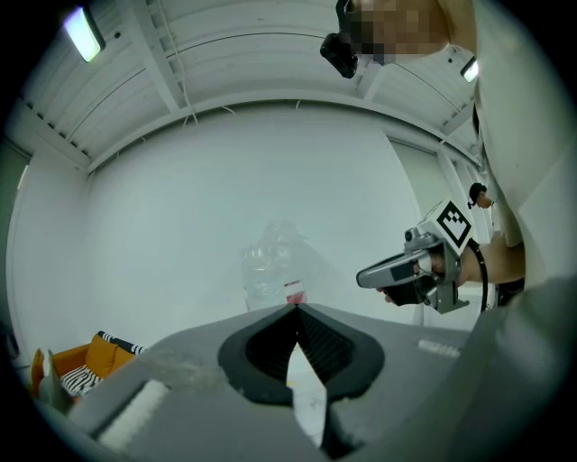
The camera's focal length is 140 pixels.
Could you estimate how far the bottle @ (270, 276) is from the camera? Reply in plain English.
The range from the camera to the bottle @ (270, 276) is 43 cm.
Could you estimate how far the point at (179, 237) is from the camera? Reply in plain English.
The range from the camera to the point at (179, 237) is 74 cm.
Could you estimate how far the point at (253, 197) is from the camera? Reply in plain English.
The range from the camera to the point at (253, 197) is 83 cm.
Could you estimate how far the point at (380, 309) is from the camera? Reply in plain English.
The range from the camera to the point at (380, 309) is 74 cm.
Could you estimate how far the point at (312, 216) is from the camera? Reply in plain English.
The range from the camera to the point at (312, 216) is 83 cm.
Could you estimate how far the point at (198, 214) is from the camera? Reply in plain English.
The range from the camera to the point at (198, 214) is 78 cm.
